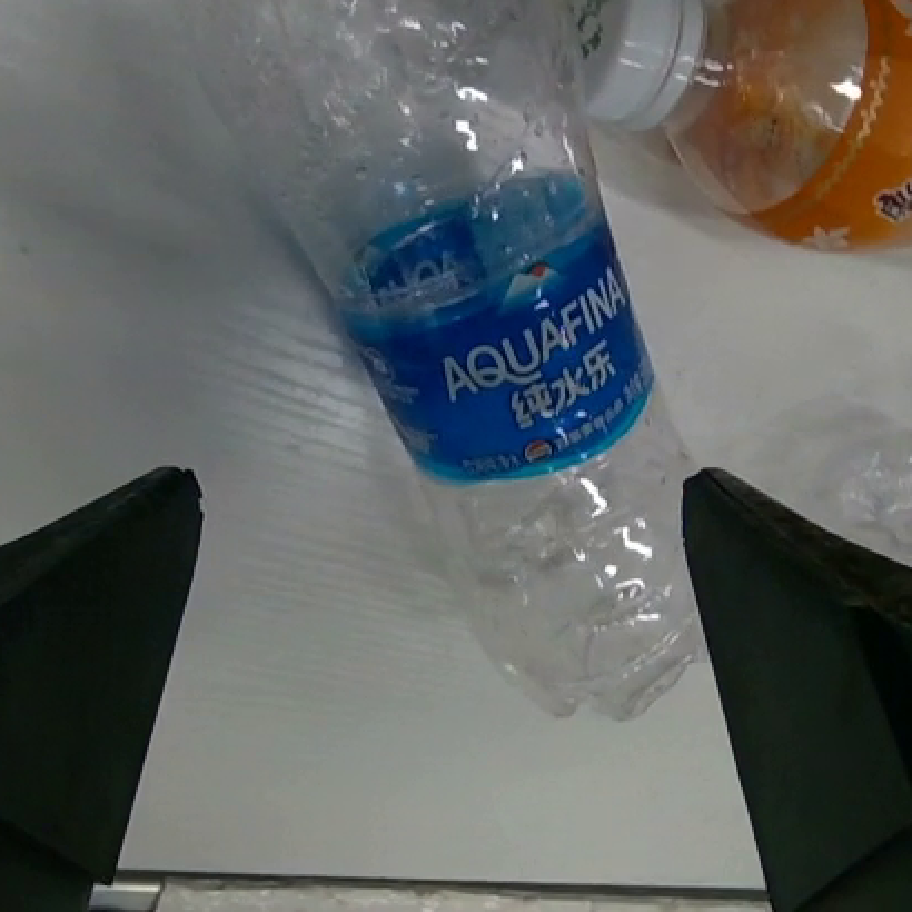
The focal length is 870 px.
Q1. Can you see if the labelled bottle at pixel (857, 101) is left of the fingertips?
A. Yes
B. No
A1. B.

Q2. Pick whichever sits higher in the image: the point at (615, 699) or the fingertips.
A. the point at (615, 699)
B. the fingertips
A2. B.

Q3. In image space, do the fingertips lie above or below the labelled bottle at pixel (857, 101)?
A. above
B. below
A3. B.

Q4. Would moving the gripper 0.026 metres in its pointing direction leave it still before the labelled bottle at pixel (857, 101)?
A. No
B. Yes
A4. B.

